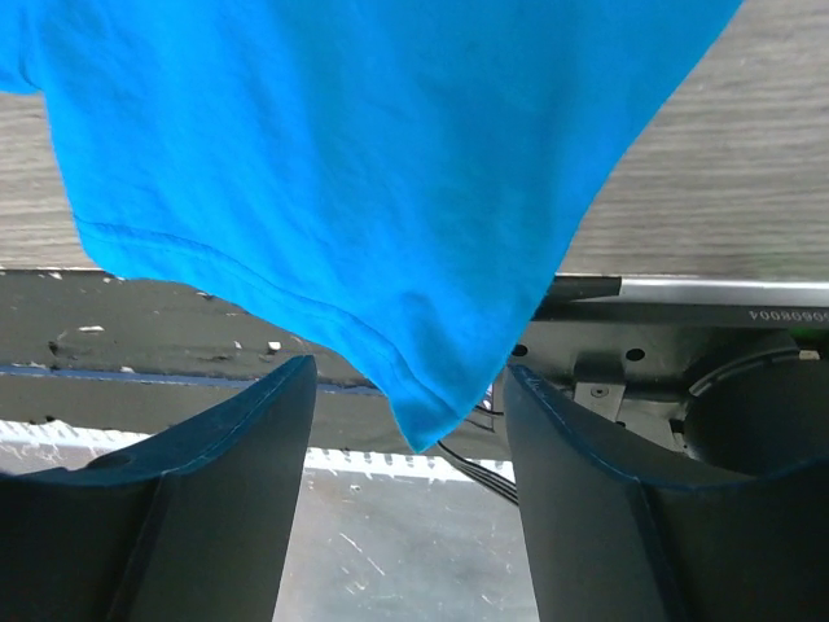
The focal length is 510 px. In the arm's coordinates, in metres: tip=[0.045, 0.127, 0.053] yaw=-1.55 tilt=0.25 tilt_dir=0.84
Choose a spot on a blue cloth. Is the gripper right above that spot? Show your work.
Blue cloth: pixel (376, 174)
Spot straight below the gripper: (428, 295)
Error right in the picture ≈ -0.017 m
Error up in the picture ≈ 0.042 m
Picture right, in the arm's axes = (cos(yaw), sin(yaw)) = (cos(-1.55), sin(-1.55)) = (0.021, -1.000)
Picture up, in the arm's axes = (-sin(yaw), cos(yaw)) = (1.000, 0.021)
Move = error right * picture right + error up * picture up = -0.017 * (0.021, -1.000) + 0.042 * (1.000, 0.021) = (0.042, 0.018) m
Target = tip + move = (0.045, 0.127) + (0.042, 0.018) = (0.087, 0.145) m
Distance to move = sqrt(0.042^2 + 0.018^2) = 0.046 m
Lined up (within 0.02 m)? 0.046 >= 0.02, so no
